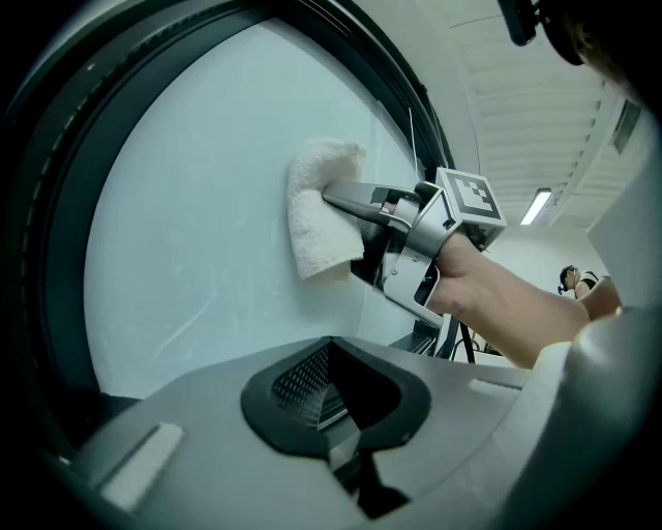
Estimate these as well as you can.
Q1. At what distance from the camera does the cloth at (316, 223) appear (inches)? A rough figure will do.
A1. 7 inches

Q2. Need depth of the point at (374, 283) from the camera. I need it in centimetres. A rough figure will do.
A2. 17 centimetres

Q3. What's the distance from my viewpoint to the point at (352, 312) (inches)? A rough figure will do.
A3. 11 inches

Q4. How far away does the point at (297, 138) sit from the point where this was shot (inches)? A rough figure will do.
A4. 8 inches

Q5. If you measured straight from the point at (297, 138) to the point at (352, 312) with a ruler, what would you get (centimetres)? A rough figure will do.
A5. 31 centimetres

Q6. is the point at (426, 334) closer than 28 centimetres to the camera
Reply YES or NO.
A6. NO

